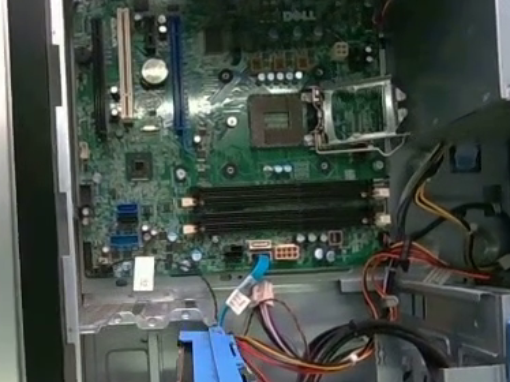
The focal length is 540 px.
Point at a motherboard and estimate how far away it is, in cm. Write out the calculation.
Pixel: (236, 113)
Endpoints: (76, 124), (397, 114)
Size in the image = √((397 − 76)² + (124 − 114)²) = 321 px
Real size ≈ 24.6 cm
Distance from the camera = focal length × real size ÷ size in the image = 540 × 24.6 ÷ 321 = 41.4 cm
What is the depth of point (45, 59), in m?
0.269
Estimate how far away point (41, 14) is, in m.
0.269
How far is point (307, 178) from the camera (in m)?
0.428
